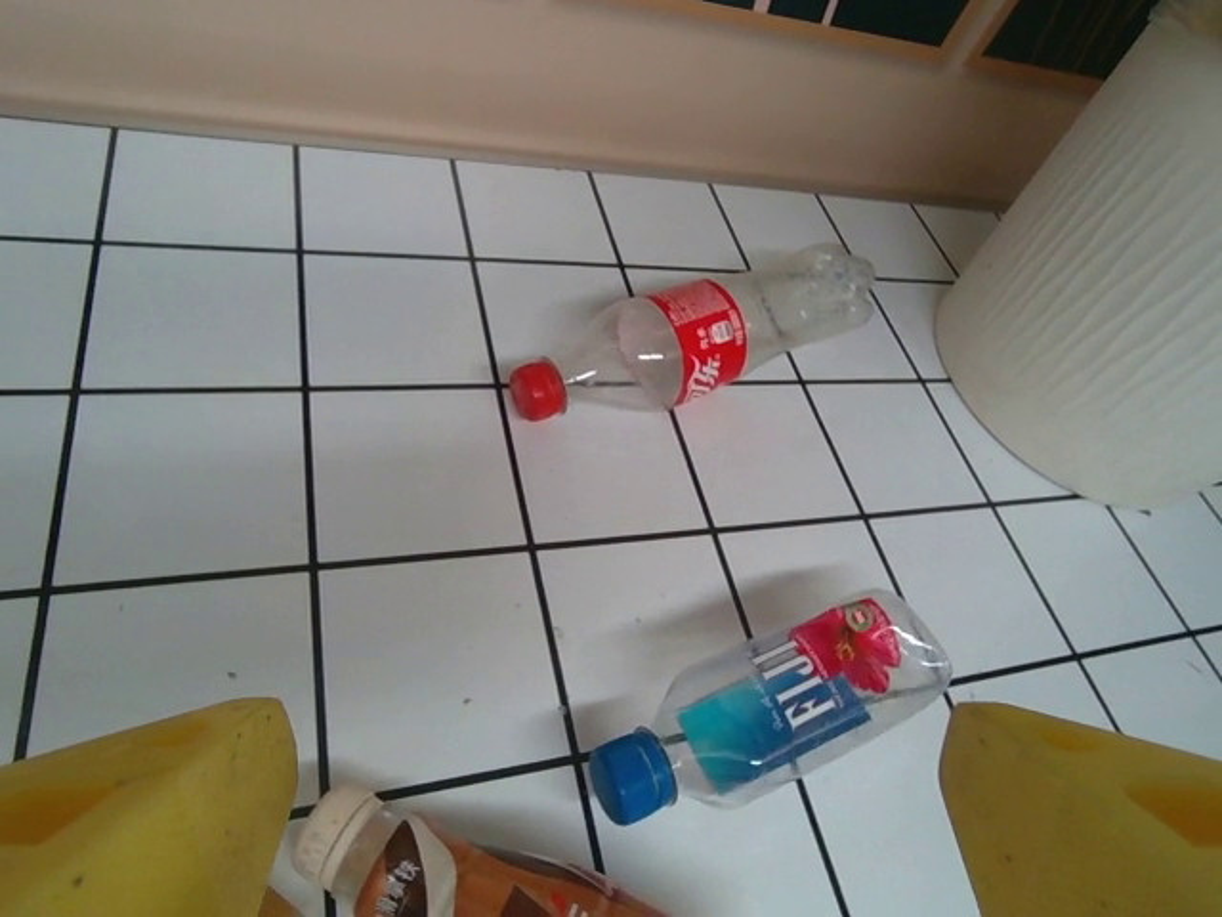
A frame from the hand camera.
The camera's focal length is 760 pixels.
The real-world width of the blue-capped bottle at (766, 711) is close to 5.6 cm.
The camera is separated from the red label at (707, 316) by 40.9 cm.
